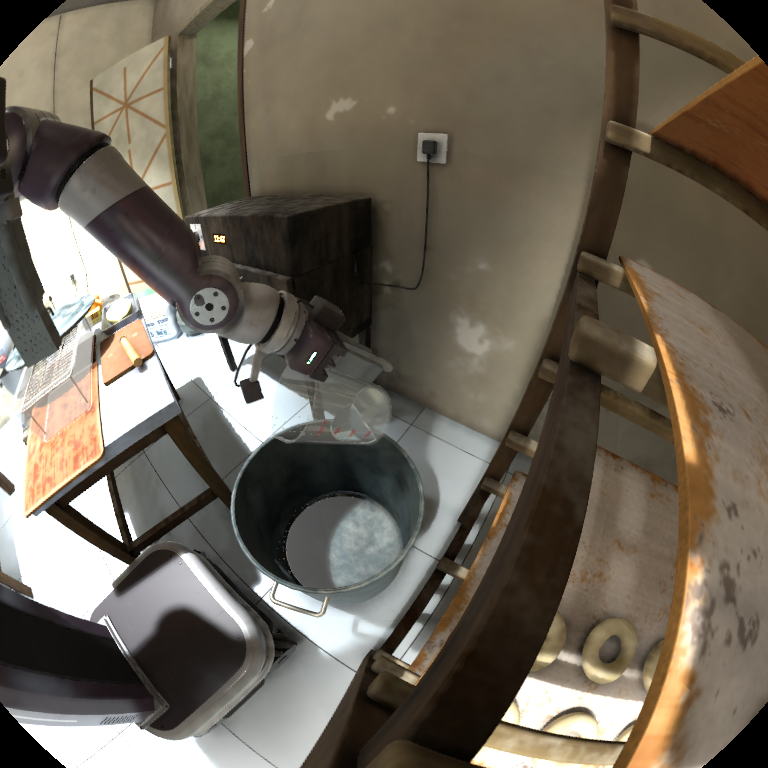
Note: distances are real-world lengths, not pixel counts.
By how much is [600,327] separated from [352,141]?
3.000 feet

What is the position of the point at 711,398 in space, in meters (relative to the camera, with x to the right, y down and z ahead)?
(0.175, 0.008, 0.091)

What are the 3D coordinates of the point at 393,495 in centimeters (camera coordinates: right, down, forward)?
(2.5, 29.6, 76.1)

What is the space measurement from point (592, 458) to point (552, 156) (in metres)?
0.708

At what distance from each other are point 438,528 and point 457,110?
45.34 inches

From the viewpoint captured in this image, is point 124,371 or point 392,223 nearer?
point 124,371

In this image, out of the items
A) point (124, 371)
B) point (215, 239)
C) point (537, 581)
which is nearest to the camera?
point (537, 581)

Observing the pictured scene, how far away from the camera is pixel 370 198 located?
769mm

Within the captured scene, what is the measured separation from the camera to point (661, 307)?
0.171 meters

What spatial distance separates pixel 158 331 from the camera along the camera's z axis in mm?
1466

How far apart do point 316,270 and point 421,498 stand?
0.601 meters

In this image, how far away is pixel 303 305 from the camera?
12.21 inches

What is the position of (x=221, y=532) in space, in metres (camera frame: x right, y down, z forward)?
(-0.513, 0.469, 0.773)

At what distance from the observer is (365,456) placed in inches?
29.00

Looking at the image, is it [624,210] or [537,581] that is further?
[624,210]

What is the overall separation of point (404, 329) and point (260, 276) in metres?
0.516

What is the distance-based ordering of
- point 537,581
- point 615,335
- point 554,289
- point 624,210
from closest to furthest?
point 537,581 < point 615,335 < point 624,210 < point 554,289

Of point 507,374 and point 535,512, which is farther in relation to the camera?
point 507,374

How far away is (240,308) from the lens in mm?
254

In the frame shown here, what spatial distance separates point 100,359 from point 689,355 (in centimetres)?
109.8

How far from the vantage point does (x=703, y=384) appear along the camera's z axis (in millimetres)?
100

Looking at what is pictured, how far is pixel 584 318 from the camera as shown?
0.150 metres

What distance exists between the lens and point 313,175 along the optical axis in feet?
2.753
